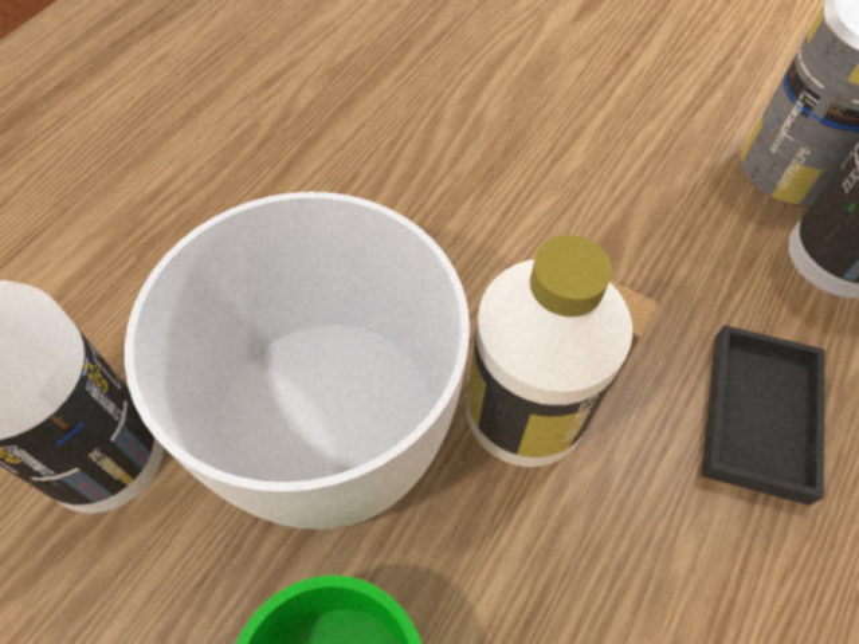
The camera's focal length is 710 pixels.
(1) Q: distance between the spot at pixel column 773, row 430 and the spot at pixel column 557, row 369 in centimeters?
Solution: 17 centimeters
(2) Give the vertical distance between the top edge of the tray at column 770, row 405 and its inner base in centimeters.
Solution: 1 centimeter
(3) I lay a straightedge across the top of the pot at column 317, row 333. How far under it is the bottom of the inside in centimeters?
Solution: 10 centimeters
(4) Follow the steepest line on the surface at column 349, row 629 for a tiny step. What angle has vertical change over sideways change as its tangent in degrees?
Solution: 0°
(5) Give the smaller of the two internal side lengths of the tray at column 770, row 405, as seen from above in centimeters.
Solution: 5 centimeters
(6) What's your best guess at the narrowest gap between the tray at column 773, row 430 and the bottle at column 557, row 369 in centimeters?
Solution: 6 centimeters
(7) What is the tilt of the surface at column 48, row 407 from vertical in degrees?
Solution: 0°
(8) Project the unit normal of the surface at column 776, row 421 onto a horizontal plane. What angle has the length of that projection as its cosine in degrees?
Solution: 90°
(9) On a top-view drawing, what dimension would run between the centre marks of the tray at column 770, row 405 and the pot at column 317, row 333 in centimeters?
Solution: 24 centimeters
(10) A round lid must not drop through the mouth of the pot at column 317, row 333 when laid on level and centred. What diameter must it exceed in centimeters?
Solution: 14 centimeters
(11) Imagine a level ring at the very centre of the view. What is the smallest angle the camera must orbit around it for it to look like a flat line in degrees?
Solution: 60°
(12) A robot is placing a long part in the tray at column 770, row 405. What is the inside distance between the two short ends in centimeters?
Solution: 8 centimeters
